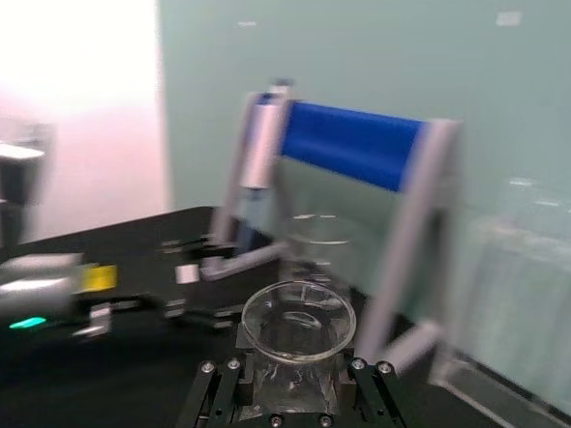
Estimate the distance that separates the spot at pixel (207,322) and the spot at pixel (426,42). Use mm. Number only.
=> 373
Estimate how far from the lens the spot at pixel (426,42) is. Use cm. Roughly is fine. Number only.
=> 42
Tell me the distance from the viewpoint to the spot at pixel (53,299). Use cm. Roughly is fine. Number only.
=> 30
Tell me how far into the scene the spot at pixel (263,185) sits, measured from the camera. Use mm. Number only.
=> 480
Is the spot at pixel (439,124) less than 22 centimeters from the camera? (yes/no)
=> no
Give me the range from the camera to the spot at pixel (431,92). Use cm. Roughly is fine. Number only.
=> 43
